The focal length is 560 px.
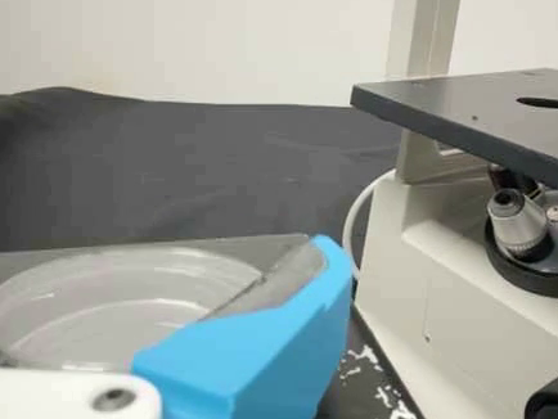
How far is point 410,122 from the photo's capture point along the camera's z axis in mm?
267

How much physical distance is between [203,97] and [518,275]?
0.770 metres

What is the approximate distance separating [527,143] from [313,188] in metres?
0.414

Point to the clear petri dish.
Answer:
[100,305]

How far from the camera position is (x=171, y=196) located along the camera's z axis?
0.599 m

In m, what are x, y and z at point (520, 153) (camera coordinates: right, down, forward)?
(0.096, -0.022, 0.216)

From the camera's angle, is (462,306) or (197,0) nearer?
(462,306)

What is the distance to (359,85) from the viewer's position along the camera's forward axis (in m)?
0.302

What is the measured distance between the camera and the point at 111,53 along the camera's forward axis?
93.7 centimetres

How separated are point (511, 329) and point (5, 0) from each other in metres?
0.911

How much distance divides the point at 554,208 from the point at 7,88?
91.5 cm

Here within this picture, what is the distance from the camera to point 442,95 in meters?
0.292

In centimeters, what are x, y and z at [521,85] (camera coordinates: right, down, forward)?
(14.7, -7.5, 33.0)

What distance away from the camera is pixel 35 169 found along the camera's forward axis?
64.4 cm

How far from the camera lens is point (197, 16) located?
915mm

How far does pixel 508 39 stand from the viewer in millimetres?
872

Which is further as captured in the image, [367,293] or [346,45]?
[346,45]

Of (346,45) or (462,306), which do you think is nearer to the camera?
(462,306)
